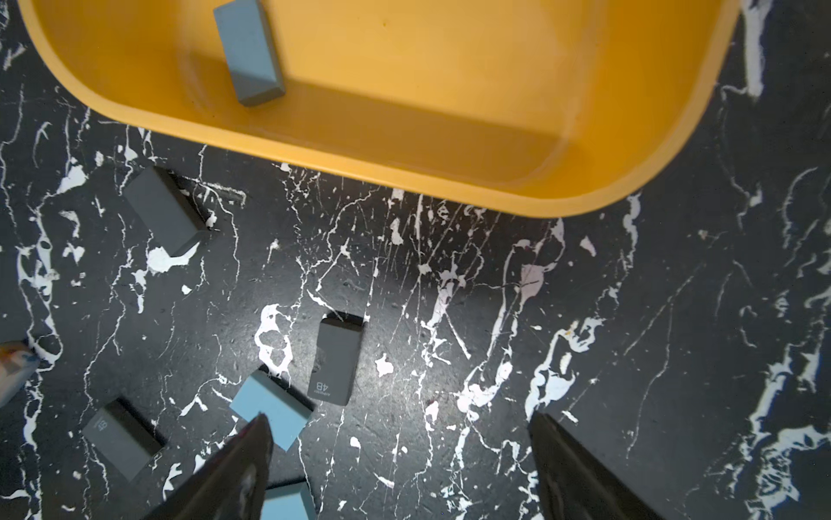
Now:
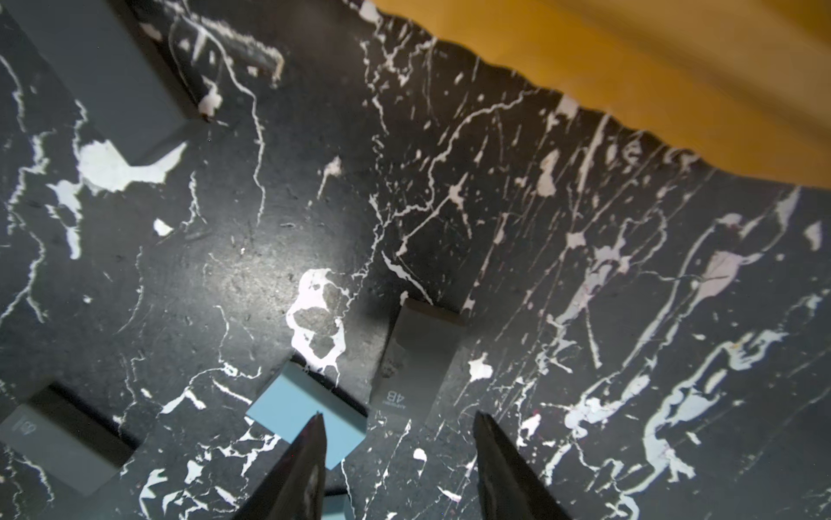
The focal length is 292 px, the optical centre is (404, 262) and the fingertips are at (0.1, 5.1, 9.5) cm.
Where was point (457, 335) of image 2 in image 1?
[359, 339]
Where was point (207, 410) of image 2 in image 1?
[208, 411]
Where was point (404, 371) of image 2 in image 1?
[325, 366]
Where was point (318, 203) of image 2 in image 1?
[268, 265]
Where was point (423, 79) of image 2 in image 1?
[316, 193]
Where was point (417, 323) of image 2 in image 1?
[329, 332]
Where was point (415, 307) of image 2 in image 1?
[328, 321]
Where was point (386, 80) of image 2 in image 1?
[297, 196]
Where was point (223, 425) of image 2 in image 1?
[218, 423]
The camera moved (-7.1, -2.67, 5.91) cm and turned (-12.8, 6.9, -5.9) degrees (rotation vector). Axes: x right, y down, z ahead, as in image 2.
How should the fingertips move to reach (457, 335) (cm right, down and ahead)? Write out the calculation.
Same point in image 1: (359, 339)
Lens distortion: small
Corrected for the turn = (359, 339) rotated by (12.8, -6.9, 5.9) degrees = (320, 266)
Shift in x = 320 - 457 = -137 px
Pixels from centre = 320 - 404 = -84 px
Depth = (focal length * move right - pixels from centre * move ahead) / shift = (292 * (-7.1) - (-84) * 5.91) / (-137) = (-2073.2 - (-496.44)) / (-137) = -1576.76 / (-137) = 11.5 cm
Right of the camera ~ 2.1 cm
Down from the camera ~ 2.7 cm
From the fingertips = (right, down, depth) - fingertips = (2.1, 2.7, 11.5) - (0.1, 5.1, 9.5) = (2.0, -2.4, 2.0) cm
Between the fingers? no
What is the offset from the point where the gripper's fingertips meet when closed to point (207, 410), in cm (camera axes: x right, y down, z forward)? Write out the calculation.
Same point in image 1: (208, 411)
Lens distortion: small
Corrected for the turn = (208, 411) rotated by (12.8, -6.9, 5.9) degrees = (159, 324)
Shift in y = 324 - 410 = -86 px
Pixels from centre = 324 - 262 = 62 px
Depth = (focal length * move down - pixels from centre * move ahead) / shift = (292 * (-2.67) - 62 * 5.91) / (-86) = (-779.64 - 366.42) / (-86) = -1146.06 / (-86) = 13.3 cm
Right of the camera ~ -9.0 cm
Down from the camera ~ 6.3 cm
From the fingertips = (right, down, depth) - fingertips = (-9.0, 6.3, 13.3) - (0.1, 5.1, 9.5) = (-9.1, 1.2, 3.8) cm
Between the fingers? no
